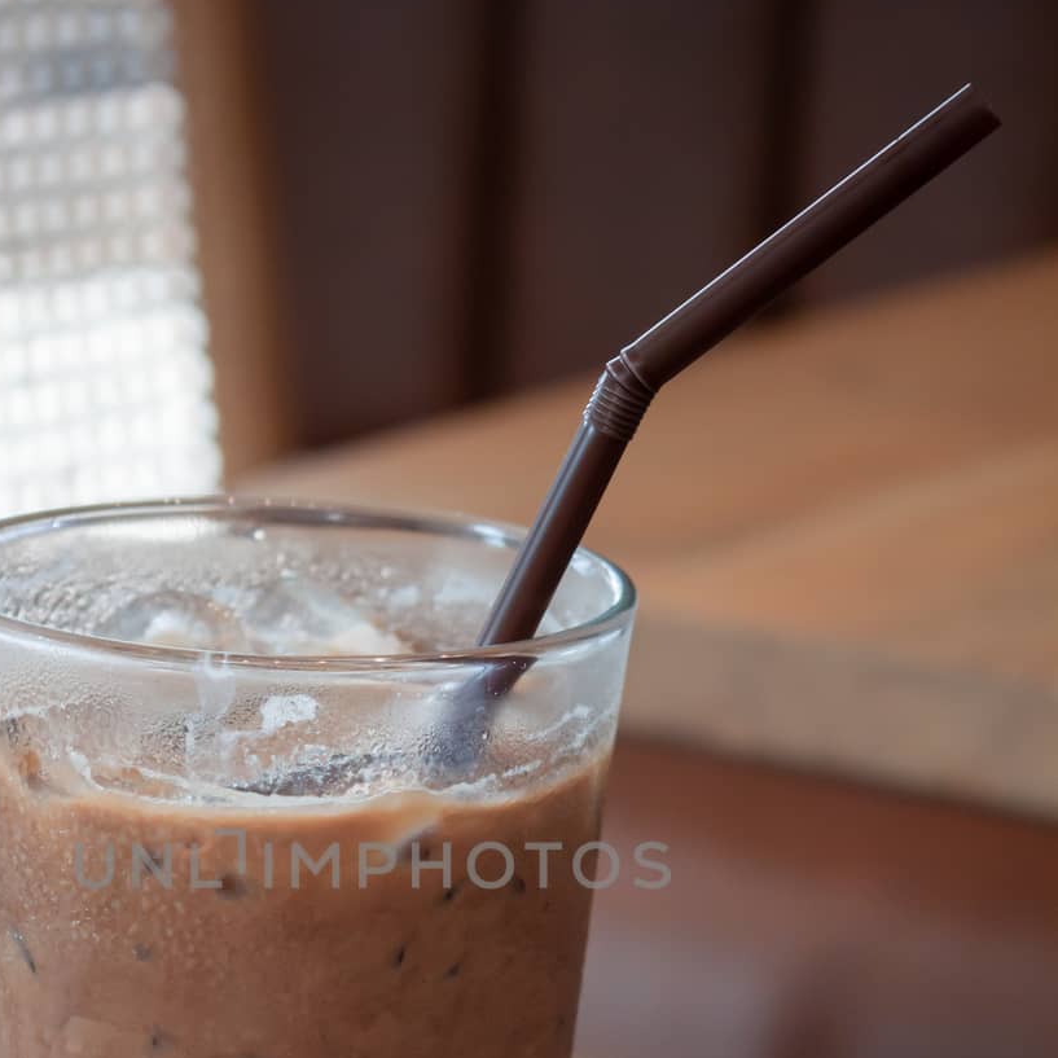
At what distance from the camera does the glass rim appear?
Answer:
0.471 m
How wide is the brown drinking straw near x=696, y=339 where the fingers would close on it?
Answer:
0.006 m
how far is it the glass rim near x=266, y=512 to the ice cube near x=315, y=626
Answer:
0.020 m
